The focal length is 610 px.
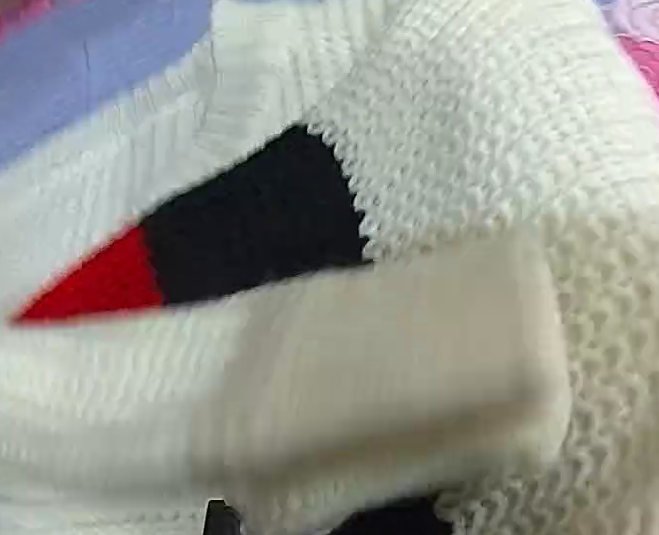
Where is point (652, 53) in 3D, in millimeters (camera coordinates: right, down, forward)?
(97, -67, 156)

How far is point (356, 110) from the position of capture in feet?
0.544

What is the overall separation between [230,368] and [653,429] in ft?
0.275

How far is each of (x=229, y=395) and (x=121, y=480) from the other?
0.115ft

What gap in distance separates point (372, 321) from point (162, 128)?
133mm

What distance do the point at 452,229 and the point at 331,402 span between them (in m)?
0.046

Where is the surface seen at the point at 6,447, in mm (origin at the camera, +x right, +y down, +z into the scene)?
(-85, 46, 140)

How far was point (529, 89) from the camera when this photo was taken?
0.129m

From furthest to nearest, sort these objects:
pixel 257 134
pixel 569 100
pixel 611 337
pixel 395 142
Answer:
pixel 257 134
pixel 395 142
pixel 569 100
pixel 611 337

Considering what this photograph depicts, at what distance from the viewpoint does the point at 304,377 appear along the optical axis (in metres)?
0.114

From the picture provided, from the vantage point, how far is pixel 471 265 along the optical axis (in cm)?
11.2

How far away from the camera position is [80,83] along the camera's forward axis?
25.3 cm

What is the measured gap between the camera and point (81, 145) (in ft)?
0.744

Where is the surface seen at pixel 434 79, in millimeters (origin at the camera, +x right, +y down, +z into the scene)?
(27, -48, 147)

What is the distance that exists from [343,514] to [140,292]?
0.282 feet

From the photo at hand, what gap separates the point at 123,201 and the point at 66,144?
55 millimetres

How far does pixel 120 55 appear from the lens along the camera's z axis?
0.822 feet

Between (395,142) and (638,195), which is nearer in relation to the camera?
(638,195)

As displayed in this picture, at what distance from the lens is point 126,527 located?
0.421ft

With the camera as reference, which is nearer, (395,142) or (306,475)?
(306,475)

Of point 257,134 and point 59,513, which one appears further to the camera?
point 257,134

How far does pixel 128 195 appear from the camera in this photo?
20.3cm

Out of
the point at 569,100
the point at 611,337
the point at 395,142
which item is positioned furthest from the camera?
the point at 395,142
